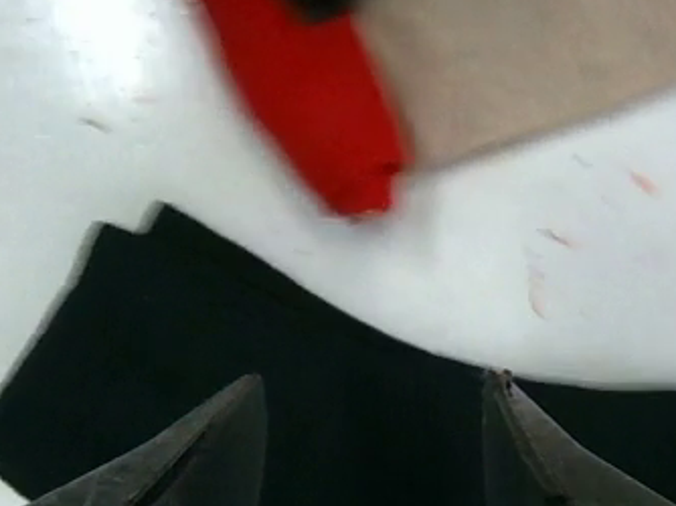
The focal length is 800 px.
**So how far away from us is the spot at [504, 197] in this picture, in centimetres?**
21.3 centimetres from the camera.

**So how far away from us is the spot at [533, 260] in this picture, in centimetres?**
21.4 centimetres from the camera.

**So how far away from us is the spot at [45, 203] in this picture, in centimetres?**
21.6 centimetres from the camera.

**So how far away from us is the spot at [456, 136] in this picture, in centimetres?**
20.6 centimetres from the camera.

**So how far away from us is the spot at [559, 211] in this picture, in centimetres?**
21.3 centimetres from the camera.

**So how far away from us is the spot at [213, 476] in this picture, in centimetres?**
11.2 centimetres from the camera.

